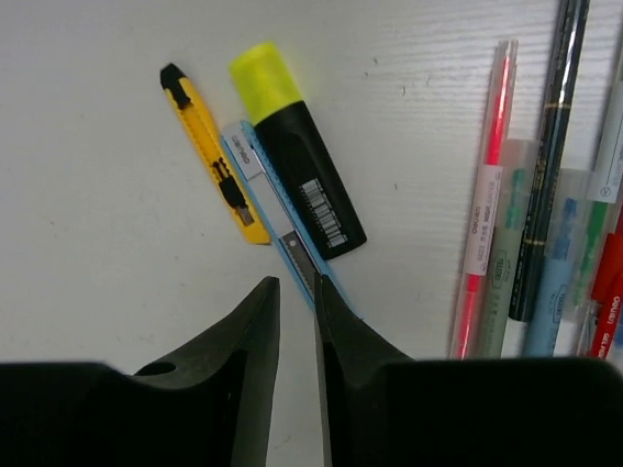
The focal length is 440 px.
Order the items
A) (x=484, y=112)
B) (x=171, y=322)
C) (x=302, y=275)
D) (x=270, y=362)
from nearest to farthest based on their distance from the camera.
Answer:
(x=270, y=362) → (x=484, y=112) → (x=302, y=275) → (x=171, y=322)

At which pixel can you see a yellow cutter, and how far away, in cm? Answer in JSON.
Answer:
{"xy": [214, 159], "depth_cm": 22.4}

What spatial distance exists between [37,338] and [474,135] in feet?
0.935

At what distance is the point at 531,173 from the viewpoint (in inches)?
7.27

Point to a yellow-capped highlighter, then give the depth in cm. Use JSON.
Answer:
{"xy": [306, 169], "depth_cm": 20.2}

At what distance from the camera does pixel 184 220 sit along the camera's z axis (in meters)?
0.238

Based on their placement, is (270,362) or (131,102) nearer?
(270,362)

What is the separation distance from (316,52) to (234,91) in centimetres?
4.6

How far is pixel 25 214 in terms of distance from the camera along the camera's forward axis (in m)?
0.267

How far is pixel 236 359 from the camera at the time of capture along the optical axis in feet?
0.259

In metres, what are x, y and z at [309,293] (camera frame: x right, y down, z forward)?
(-0.001, 0.030, 0.218)

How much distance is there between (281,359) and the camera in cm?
23.2

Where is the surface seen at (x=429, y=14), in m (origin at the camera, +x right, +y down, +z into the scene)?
(0.053, -0.098, 0.192)

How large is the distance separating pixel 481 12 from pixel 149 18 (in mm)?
167

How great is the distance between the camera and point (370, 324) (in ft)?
0.711

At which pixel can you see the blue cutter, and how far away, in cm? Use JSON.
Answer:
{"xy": [266, 182], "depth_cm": 21.4}

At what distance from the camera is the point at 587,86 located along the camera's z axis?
179 millimetres

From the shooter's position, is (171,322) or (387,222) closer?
(387,222)

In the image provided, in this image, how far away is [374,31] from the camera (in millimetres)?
199

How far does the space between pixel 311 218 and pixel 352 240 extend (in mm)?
22
